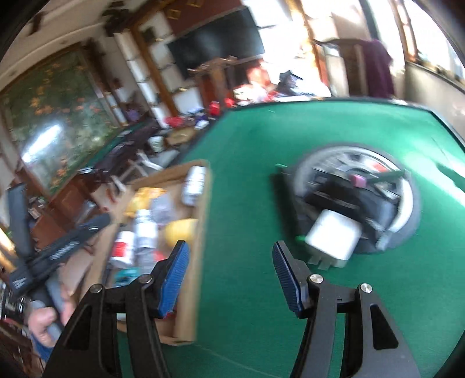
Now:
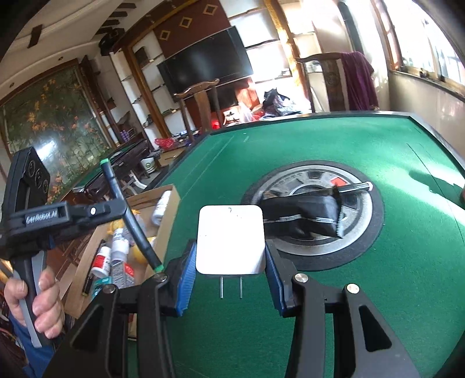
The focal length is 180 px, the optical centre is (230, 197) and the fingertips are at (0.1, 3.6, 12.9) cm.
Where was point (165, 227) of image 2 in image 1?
[204, 207]
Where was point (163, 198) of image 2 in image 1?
[190, 175]
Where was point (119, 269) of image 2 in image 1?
[148, 258]
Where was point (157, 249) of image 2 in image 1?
[195, 232]
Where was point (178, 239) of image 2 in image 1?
[217, 220]
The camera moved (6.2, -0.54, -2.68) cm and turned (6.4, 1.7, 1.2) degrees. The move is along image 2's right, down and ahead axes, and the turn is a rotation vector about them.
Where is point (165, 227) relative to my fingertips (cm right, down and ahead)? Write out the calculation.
Match in image 1: (204, 207)
Lens distortion: too large to triangulate
Estimated depth ≈ 29.7 cm
Right of the camera ≈ -11.4 cm
Down from the camera ≈ 5.3 cm
From the fingertips = (right, down, depth) - fingertips = (-11.4, 5.3, 29.7) - (0.1, 3.6, 12.9) = (-11.5, 1.7, 16.8) cm
Between the fingers? no
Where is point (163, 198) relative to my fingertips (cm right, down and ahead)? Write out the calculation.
Match in image 1: (190, 175)
Lens distortion: too large to triangulate
Estimated depth ≈ 34.6 cm
Right of the camera ≈ -13.7 cm
Down from the camera ≈ 0.2 cm
From the fingertips = (right, down, depth) - fingertips = (-13.7, 0.2, 34.6) - (0.1, 3.6, 12.9) = (-13.8, -3.4, 21.7) cm
Between the fingers? no
